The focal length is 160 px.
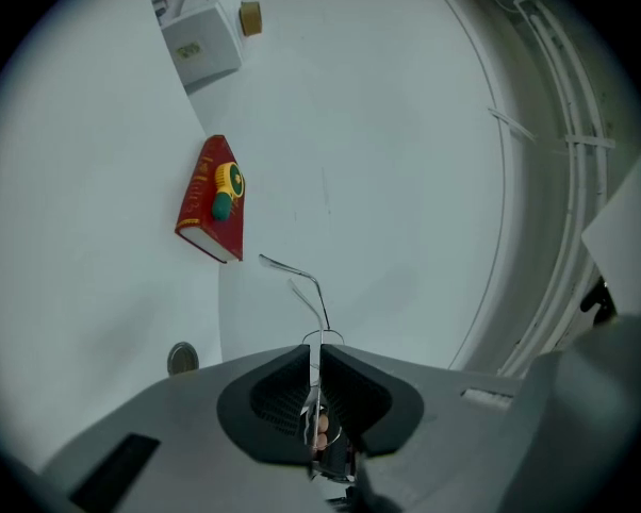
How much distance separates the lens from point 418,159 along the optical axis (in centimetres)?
52.4

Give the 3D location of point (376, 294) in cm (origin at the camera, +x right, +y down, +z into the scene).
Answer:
(25.6, 17.2, 70.0)

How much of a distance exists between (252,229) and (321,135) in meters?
0.407

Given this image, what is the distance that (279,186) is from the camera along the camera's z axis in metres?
0.520

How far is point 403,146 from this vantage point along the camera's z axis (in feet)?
1.656

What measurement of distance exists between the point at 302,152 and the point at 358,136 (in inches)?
8.04

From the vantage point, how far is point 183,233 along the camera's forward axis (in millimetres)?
232

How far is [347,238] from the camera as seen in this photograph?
0.604 meters

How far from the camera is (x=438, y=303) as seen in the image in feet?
2.541

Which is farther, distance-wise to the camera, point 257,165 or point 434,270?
point 434,270

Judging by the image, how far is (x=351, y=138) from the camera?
19.20 inches

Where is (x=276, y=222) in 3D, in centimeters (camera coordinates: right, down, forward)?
(-15.8, -12.1, 55.8)

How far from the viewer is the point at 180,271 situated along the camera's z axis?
0.225 meters

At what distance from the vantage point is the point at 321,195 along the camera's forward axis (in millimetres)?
544

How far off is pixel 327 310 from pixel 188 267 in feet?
1.886

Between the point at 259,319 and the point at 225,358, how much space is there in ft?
1.375

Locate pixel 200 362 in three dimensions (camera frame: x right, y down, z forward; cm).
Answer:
(-22.0, 19.3, 22.0)

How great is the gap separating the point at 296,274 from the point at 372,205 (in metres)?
0.391

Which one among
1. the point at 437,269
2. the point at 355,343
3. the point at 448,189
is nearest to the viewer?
the point at 448,189

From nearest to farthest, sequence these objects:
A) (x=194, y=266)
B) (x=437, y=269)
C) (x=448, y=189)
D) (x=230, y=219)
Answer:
(x=194, y=266)
(x=230, y=219)
(x=448, y=189)
(x=437, y=269)

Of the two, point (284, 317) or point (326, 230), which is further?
point (284, 317)

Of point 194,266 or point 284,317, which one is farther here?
point 284,317

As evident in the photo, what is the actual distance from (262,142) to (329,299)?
2.170 feet
